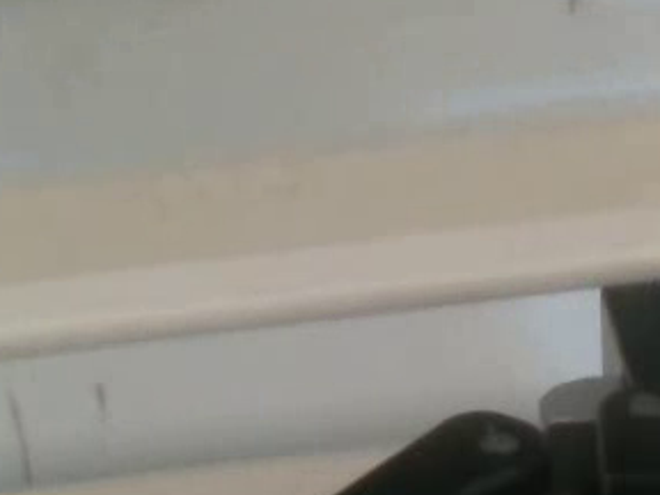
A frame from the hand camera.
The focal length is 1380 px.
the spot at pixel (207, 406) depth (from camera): 38.3 cm
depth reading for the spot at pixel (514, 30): 38.8 cm
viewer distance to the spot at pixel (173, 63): 39.8 cm
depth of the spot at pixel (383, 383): 38.4 cm
